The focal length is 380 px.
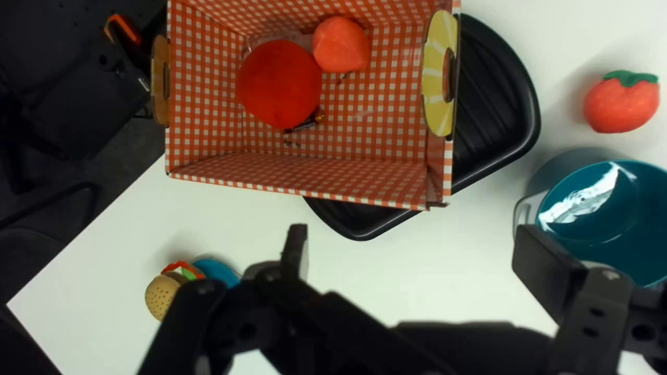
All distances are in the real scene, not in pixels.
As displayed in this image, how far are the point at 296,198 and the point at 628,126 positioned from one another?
0.341 metres

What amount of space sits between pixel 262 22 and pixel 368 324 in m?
0.375

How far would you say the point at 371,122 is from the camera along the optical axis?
15.05 inches

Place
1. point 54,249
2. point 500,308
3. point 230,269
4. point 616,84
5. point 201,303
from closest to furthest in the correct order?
point 201,303, point 616,84, point 500,308, point 230,269, point 54,249

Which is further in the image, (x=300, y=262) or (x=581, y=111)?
(x=581, y=111)

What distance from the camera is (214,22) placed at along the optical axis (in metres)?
0.400

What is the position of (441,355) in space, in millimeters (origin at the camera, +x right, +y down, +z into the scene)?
(23, 36, 82)

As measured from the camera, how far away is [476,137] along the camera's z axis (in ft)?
1.285

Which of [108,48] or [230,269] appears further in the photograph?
[230,269]

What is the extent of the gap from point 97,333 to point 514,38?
0.761 m

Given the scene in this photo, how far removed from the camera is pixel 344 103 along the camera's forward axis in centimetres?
39.2

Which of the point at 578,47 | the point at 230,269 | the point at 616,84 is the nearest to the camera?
the point at 616,84

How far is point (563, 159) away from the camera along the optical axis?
14.03 inches

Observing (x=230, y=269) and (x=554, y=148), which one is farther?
(x=230, y=269)

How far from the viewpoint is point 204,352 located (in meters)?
0.086

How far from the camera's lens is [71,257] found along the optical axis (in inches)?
24.74

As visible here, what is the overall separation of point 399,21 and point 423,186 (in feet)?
0.536

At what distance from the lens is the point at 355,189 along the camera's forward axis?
0.994ft

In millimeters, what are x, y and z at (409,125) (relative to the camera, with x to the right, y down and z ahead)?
(71, -61, 364)

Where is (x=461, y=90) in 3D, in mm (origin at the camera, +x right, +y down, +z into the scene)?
(127, -99, 383)

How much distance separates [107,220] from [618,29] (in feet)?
2.209

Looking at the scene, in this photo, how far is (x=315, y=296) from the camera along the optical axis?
0.324 feet

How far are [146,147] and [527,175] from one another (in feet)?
4.960
